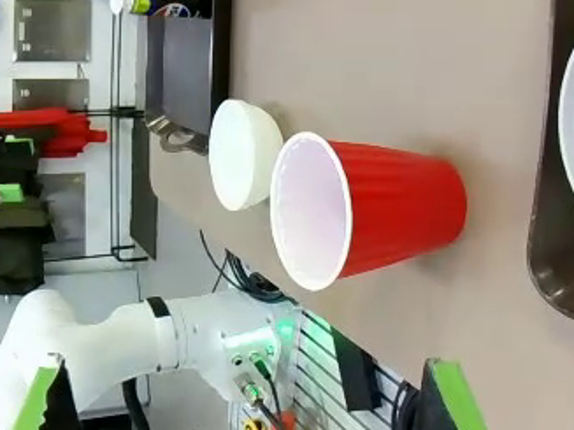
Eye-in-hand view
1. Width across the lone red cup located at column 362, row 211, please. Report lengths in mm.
Approx. 83 millimeters
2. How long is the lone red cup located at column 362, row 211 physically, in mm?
Approx. 130 millimeters
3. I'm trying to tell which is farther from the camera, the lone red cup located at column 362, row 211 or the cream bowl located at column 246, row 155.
The cream bowl
